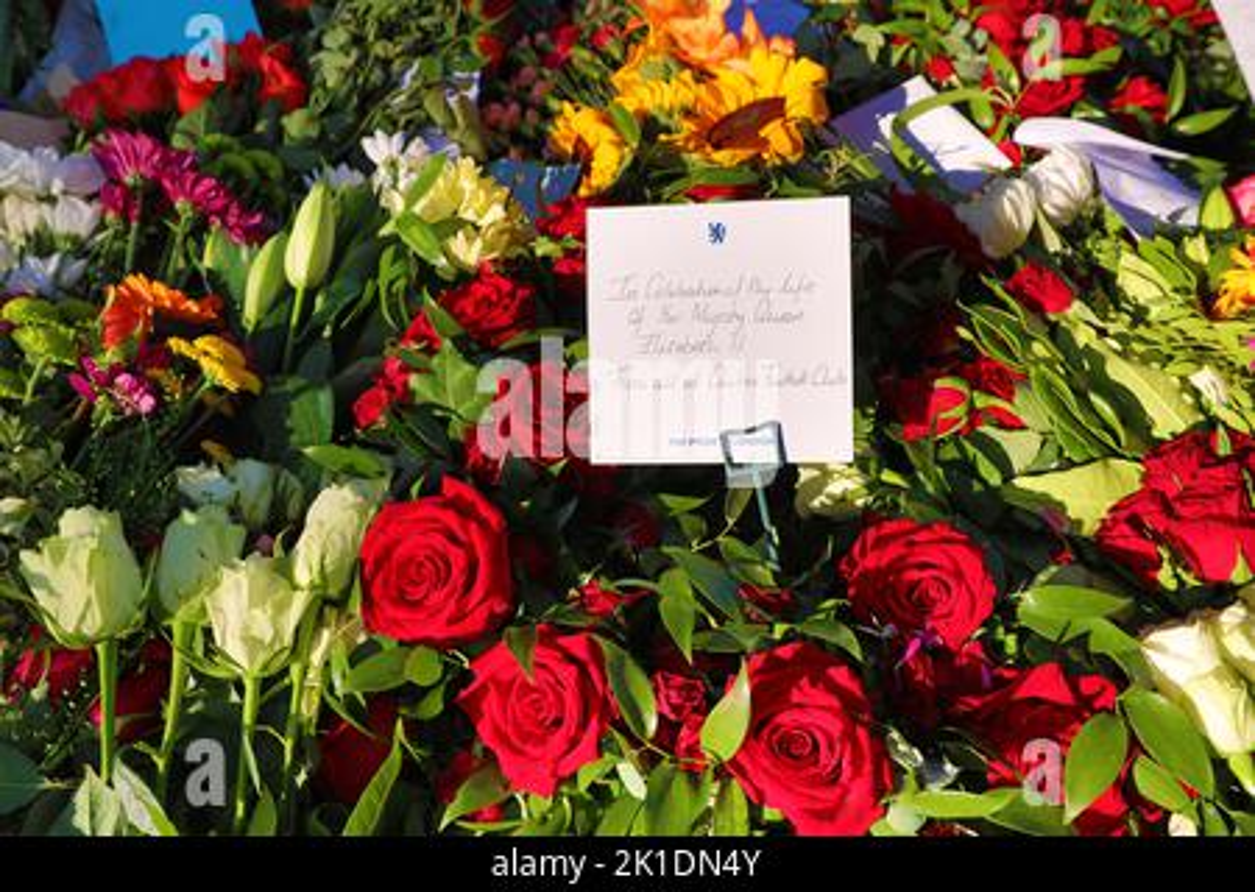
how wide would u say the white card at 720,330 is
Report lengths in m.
Roughly 0.118 m.
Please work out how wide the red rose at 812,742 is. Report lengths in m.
Roughly 0.074 m.
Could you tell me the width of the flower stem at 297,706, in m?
Roughly 0.006 m.
